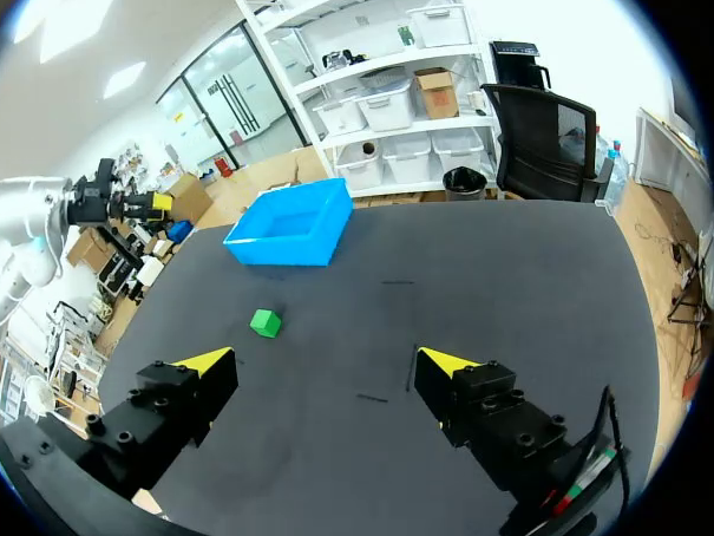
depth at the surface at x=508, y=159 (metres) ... 0.86
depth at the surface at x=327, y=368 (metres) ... 0.29
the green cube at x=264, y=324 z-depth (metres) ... 0.33
